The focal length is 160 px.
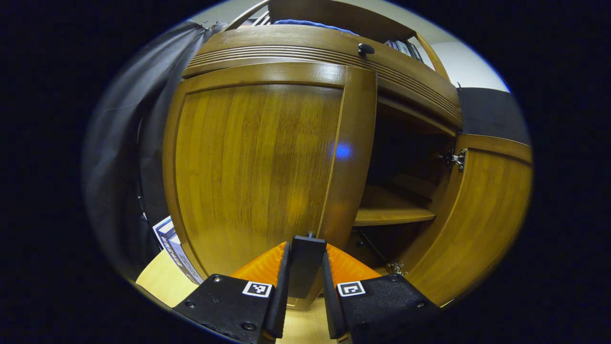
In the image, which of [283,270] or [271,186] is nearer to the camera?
[283,270]

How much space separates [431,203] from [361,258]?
13.37 inches

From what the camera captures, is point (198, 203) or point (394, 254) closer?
point (198, 203)

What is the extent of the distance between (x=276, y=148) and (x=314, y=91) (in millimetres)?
70

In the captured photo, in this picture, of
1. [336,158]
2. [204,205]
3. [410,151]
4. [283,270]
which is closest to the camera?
[283,270]

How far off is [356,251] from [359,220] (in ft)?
1.250

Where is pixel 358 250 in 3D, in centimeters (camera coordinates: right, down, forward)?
(20.9, 33.8, 49.8)

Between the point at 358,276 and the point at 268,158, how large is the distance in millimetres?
130

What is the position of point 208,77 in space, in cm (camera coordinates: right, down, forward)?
(-11.5, -13.1, 11.9)

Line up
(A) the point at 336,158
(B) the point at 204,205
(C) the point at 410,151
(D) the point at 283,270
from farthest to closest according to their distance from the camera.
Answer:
(C) the point at 410,151 → (B) the point at 204,205 → (A) the point at 336,158 → (D) the point at 283,270

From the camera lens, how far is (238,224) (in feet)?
0.508

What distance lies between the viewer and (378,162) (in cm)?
45.6

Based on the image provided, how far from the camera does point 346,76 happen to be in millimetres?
112

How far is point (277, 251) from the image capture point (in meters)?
0.113

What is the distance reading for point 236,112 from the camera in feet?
0.424

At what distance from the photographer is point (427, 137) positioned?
283mm

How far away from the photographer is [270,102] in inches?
4.94

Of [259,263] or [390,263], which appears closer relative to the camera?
[259,263]

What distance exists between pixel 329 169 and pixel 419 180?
0.324 meters

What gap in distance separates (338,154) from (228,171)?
0.109 meters

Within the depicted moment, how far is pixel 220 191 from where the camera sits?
148 mm

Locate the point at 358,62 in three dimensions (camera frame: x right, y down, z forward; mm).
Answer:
(76, -179, 152)

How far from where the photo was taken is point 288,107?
4.95 inches
